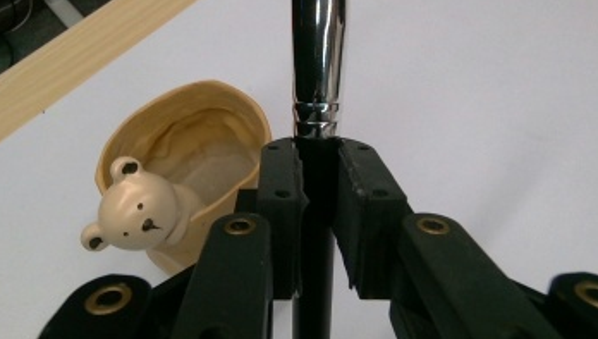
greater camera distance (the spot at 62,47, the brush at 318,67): the spot at 62,47
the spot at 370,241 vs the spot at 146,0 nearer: the spot at 370,241
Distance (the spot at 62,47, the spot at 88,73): 5.0 cm
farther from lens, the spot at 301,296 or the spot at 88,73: the spot at 88,73
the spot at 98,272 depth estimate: 21.4 cm
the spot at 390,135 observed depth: 23.3 cm
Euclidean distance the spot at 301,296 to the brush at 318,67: 5.5 cm
